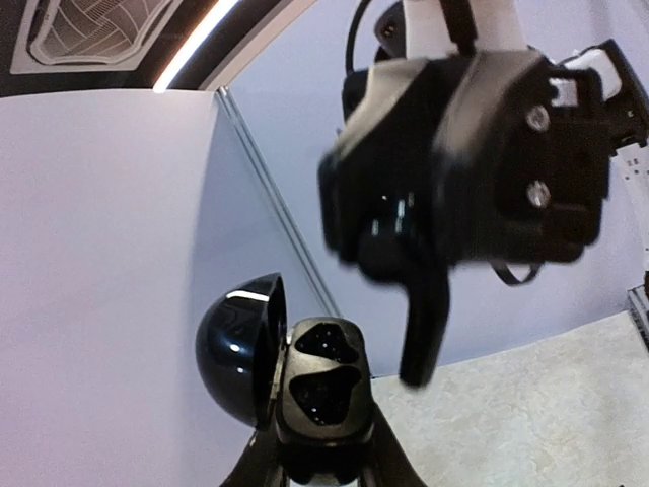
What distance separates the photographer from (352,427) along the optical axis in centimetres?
6.1

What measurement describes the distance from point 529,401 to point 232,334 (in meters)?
0.599

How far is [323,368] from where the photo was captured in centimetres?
7.7

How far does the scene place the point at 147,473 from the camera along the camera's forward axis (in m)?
0.444

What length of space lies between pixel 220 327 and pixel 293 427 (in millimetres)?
28

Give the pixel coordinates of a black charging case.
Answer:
[322, 380]

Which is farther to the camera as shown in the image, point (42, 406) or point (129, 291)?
point (129, 291)

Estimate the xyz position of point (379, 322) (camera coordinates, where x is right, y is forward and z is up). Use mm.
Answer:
(156, 902, -224)

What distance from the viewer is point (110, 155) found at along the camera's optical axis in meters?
0.615

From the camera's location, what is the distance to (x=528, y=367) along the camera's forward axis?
55.6 centimetres

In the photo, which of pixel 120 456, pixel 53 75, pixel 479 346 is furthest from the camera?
pixel 53 75

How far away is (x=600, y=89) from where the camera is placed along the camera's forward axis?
0.261ft

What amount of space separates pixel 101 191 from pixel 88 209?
0.051 m

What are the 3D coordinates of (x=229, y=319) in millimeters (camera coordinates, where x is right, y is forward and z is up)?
(-21, 76, -19)

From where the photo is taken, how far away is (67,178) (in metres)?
0.527

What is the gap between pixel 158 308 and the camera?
1.957 ft

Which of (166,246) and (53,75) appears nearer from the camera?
(166,246)

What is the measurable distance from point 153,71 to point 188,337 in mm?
2373
